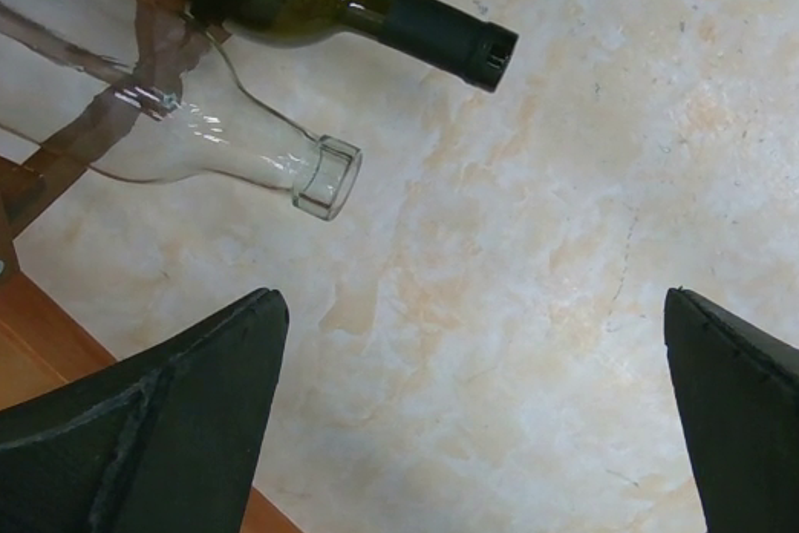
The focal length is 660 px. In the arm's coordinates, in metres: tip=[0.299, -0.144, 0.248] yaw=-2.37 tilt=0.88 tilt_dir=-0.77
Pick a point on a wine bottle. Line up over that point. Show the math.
Wine bottle: pixel (101, 74)
Going straight down, the gripper lands at: (489, 255)
Gap right in the image ≈ -0.129 m
Gap up in the image ≈ 0.068 m
Image right, in the arm's axes = (cos(yaw), sin(yaw)) = (cos(-2.37), sin(-2.37)) = (-0.717, -0.697)
Image up, in the arm's axes = (-sin(yaw), cos(yaw)) = (0.697, -0.717)
Move = gap right · image right + gap up · image up = -0.129 · (-0.717, -0.697) + 0.068 · (0.697, -0.717) = (0.140, 0.041) m
Goal = tip + move = (0.299, -0.144) + (0.140, 0.041) = (0.439, -0.103) m
Distance to move = √(0.140² + 0.041²) = 0.146 m
Lined up before moving (within 0.02 m)? 0.146 ≥ 0.02, so no
